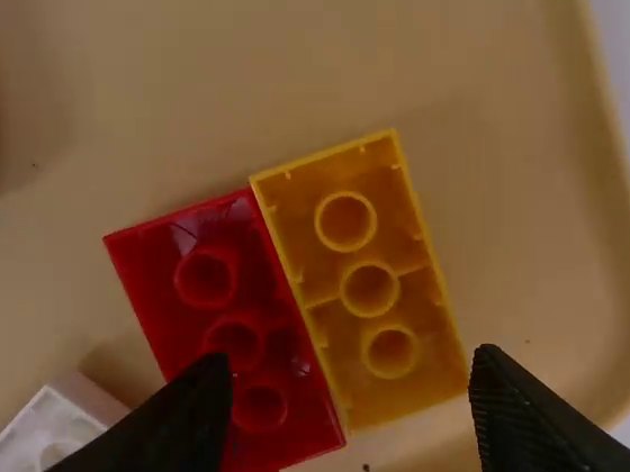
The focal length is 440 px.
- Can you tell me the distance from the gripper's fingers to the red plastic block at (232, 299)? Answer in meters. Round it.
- approx. 0.03m
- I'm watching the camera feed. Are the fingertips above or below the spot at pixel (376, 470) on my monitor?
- above
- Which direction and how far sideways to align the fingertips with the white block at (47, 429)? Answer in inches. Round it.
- left: 3in
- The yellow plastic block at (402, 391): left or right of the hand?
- right
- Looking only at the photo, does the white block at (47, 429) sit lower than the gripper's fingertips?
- yes
